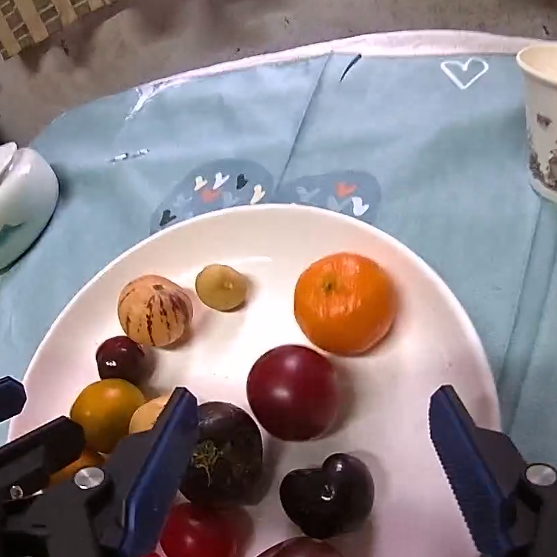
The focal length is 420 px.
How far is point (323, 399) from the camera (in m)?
0.16
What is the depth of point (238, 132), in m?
0.33
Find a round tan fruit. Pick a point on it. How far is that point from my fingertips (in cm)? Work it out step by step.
Where the fingertips would meet: pixel (319, 402), depth ≈ 12.9 cm
Round tan fruit: pixel (153, 307), depth ≈ 20.0 cm
Forward = object depth - fingertip depth = 20.0 - 12.9 = 7.1 cm
Right of the fingertips ≈ -8.4 cm
Down from the fingertips ≈ -2.6 cm
Straight-line distance = √(forward² + right² + down²) = √(7.1² + (-8.4)² + (-2.6)²) = 11.3 cm
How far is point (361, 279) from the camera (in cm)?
17.2
